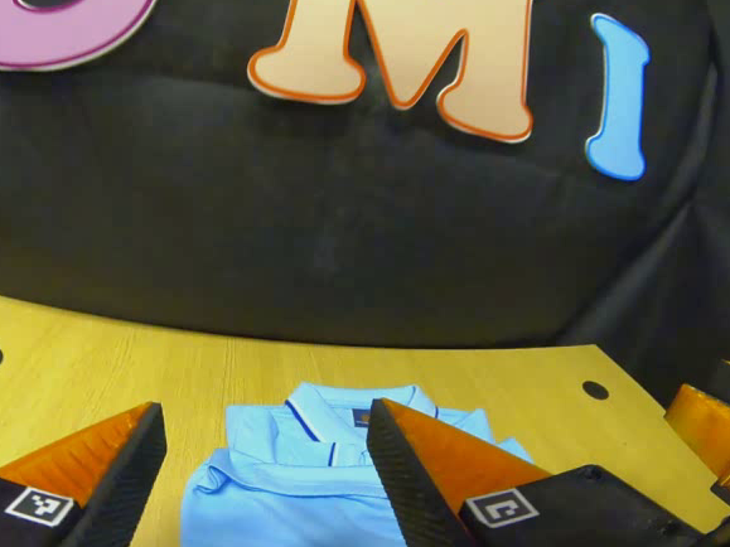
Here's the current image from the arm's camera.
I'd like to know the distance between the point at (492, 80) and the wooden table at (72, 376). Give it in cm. Around 55.7 centimetres
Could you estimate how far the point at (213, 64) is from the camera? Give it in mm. Around 296 millimetres
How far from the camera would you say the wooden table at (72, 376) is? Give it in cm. Around 30.5 centimetres
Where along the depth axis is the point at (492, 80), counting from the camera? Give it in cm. Around 37.6 centimetres
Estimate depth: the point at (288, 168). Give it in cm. Around 36.9 centimetres
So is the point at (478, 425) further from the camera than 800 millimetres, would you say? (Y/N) N
